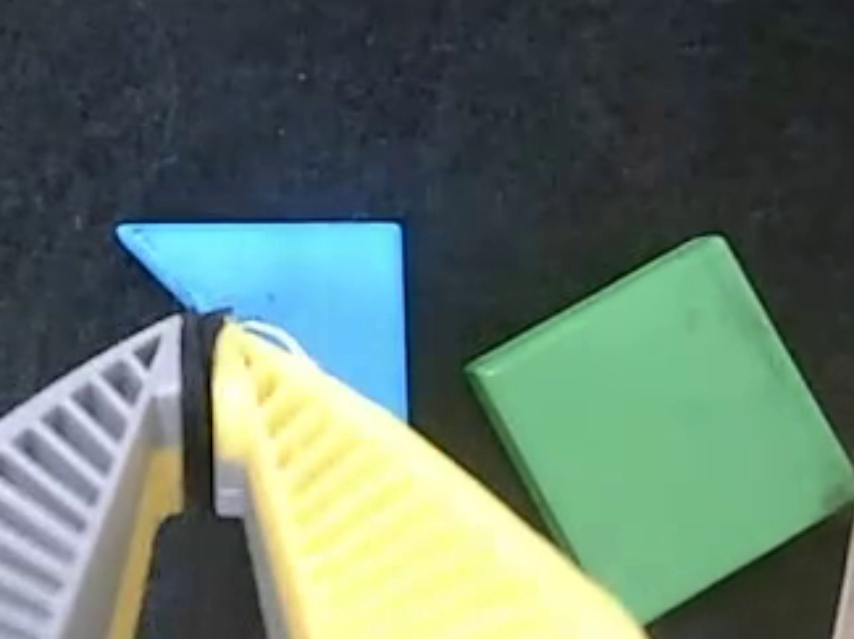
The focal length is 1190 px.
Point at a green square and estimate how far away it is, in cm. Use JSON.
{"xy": [658, 416], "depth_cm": 14.1}
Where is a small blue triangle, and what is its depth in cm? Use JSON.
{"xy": [324, 280], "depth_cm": 14.1}
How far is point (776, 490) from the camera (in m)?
0.141
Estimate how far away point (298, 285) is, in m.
0.141
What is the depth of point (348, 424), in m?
0.112
